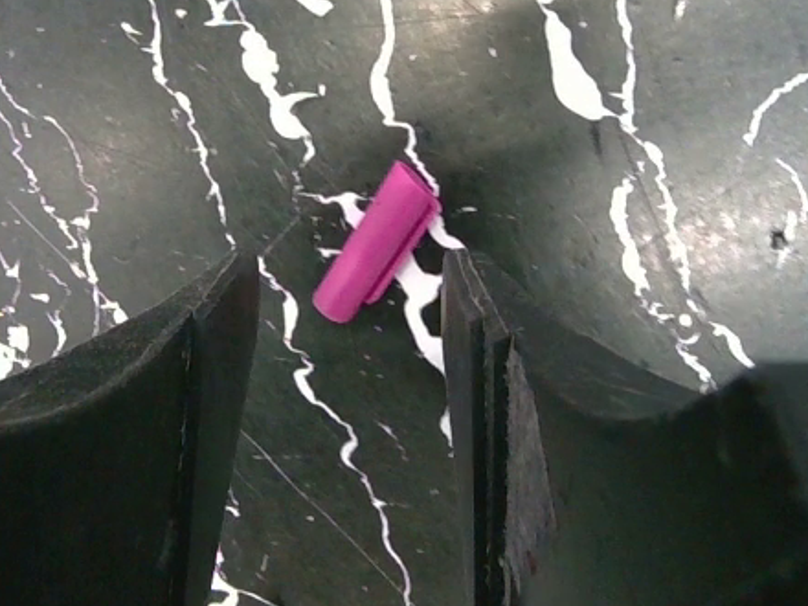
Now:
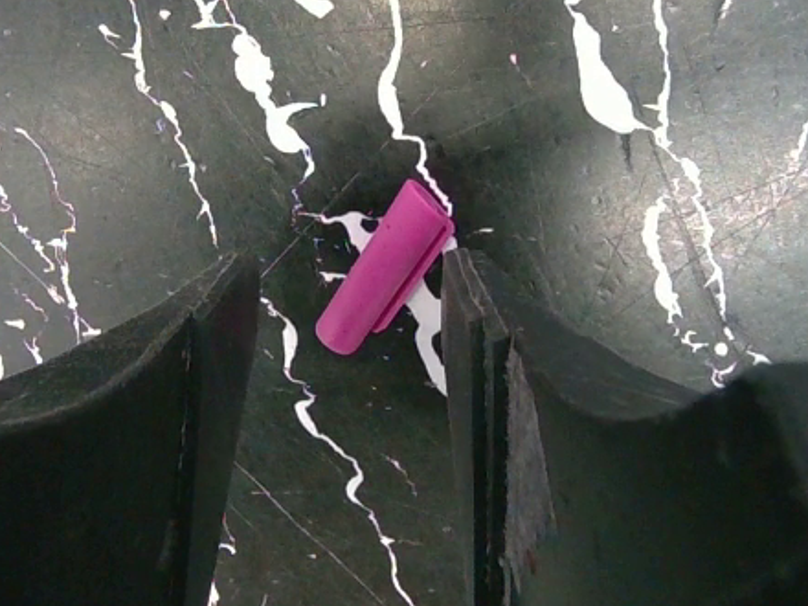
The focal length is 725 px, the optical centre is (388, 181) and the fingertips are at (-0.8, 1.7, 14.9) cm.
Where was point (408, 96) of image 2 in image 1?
[399, 86]
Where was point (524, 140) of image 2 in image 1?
[502, 126]
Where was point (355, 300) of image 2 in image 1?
[349, 274]
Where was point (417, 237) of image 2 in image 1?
[406, 216]
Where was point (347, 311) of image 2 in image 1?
[342, 284]
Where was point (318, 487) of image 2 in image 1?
[315, 452]
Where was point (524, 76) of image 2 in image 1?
[502, 67]
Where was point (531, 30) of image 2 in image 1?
[508, 26]
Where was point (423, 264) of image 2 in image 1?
[411, 239]
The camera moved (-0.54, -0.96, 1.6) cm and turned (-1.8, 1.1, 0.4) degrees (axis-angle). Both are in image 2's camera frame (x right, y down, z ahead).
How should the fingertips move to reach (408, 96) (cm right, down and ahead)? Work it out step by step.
Same point in image 1: (399, 86)
Lens distortion: small
Corrected for the turn = (399, 86) rotated by (1.8, -1.1, -0.4) degrees = (384, 63)
Parallax in y = 63 - 96 = -33 px
Pixels from centre = 63 - 181 = -118 px
Depth = (focal length * move down - pixels from centre * move ahead) / parallax = (725 * (-0.96) - (-118) * 1.6) / (-33) = (-696 - (-188.8)) / (-33) = -507.2 / (-33) = 15.4 cm
Right of the camera = (x - centre x) * depth / focal length = (408 - 388) * 15.4 / 725 = 0.4 cm
Down from the camera = (y - centre y) * depth / focal length = (96 - 181) * 15.4 / 725 = -1.8 cm
Offset = (right, down, depth) - fingertips = (0.4, -1.8, 15.4) - (-0.8, 1.7, 14.9) = (1.2, -3.5, 0.5) cm
Between the fingers? no
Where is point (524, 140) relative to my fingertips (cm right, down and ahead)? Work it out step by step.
Same point in image 1: (502, 126)
Lens distortion: small
Corrected for the turn = (502, 126) rotated by (1.8, -1.1, -0.4) degrees = (488, 102)
Parallax in y = 102 - 140 = -38 px
Pixels from centre = 102 - 181 = -79 px
Depth = (focal length * move down - pixels from centre * move ahead) / parallax = (725 * (-0.96) - (-79) * 1.6) / (-38) = (-696 - (-126.4)) / (-38) = -569.6 / (-38) = 15.0 cm
Right of the camera = (x - centre x) * depth / focal length = (524 - 388) * 15.0 / 725 = 2.8 cm
Down from the camera = (y - centre y) * depth / focal length = (140 - 181) * 15.0 / 725 = -0.8 cm
Offset = (right, down, depth) - fingertips = (2.8, -0.8, 15.0) - (-0.8, 1.7, 14.9) = (3.6, -2.5, 0.1) cm
Between the fingers? no
